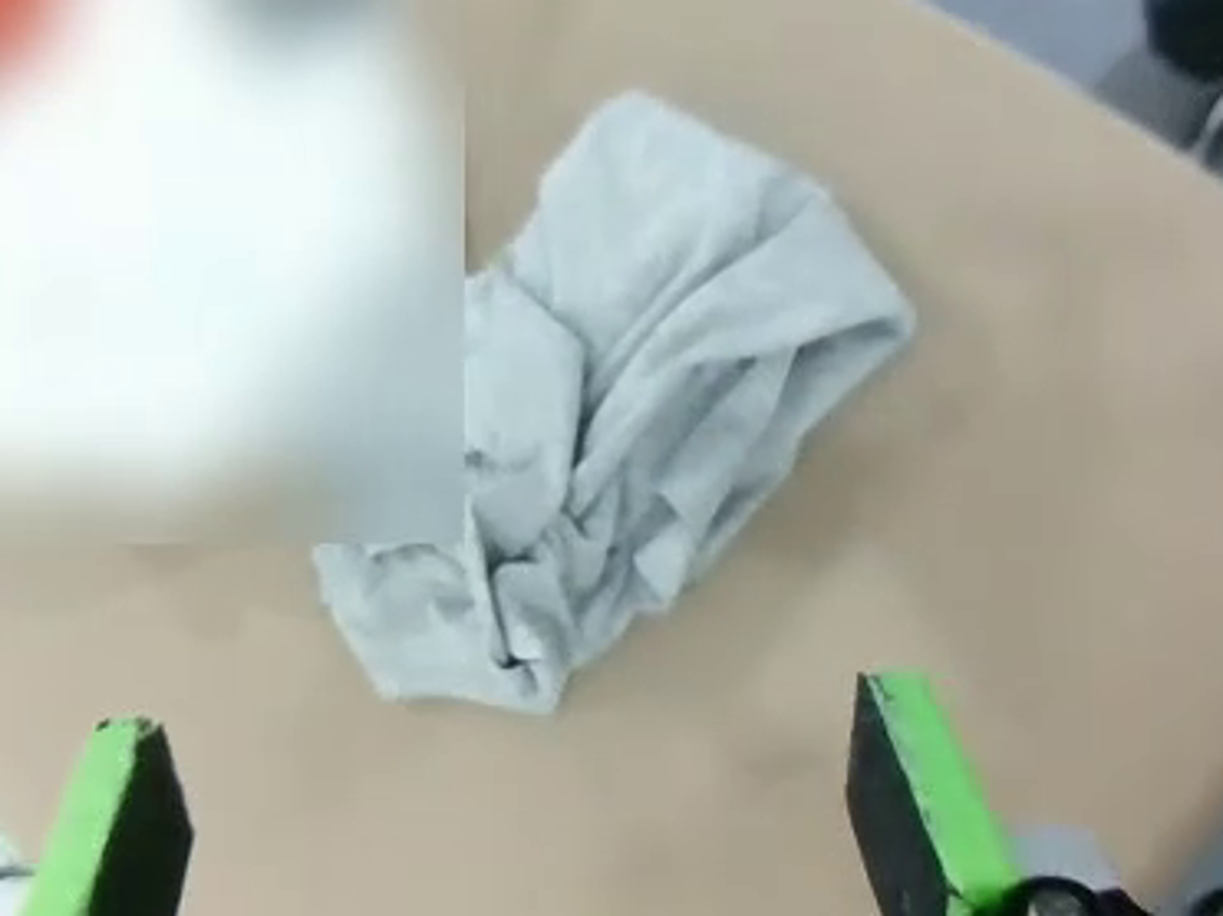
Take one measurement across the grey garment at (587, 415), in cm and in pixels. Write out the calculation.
Actual span: about 26.6 cm
Edge pixels: (367, 669), (795, 176)
Span in the image = sqrt((795 - 367)^2 + (669 - 176)^2) = 653 px
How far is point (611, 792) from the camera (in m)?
0.476
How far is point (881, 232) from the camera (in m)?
0.446
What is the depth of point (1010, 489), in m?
0.425
